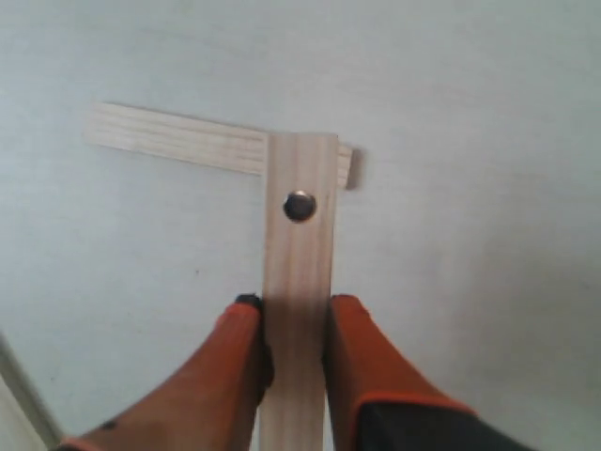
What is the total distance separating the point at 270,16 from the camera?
19.3 centimetres

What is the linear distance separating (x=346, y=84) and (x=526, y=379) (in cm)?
14.1

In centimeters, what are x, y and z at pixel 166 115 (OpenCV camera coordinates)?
(-5.4, -3.7, 19.0)

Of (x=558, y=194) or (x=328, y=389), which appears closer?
(x=328, y=389)

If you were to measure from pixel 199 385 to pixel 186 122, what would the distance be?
0.134 m

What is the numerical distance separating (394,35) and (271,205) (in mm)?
123

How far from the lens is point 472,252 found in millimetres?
191

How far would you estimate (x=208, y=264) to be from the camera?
0.644 feet

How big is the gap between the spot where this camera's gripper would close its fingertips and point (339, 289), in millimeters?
76

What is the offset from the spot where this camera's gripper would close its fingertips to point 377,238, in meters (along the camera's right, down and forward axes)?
(0.033, -0.018, 0.073)

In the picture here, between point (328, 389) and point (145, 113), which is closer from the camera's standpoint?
point (328, 389)

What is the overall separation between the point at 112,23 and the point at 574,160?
0.198 m

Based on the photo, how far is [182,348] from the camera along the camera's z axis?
19.9 cm

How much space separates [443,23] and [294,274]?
0.450 feet

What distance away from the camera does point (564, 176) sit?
0.187m

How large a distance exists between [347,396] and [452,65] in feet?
0.505

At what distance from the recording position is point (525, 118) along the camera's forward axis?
0.615 ft

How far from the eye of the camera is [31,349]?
0.202 metres

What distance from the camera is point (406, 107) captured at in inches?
7.49

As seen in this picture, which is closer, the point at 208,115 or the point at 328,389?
the point at 328,389

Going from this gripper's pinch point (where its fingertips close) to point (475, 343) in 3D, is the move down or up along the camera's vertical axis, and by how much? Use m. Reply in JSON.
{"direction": "down", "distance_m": 0.025}

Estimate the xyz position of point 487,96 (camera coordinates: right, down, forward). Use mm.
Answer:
(76, -44, 188)

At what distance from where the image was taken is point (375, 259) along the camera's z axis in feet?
0.634

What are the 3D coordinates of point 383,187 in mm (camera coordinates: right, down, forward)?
(35, -8, 192)

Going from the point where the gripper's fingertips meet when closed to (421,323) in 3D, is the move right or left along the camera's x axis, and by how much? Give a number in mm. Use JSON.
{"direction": "right", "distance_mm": 51}
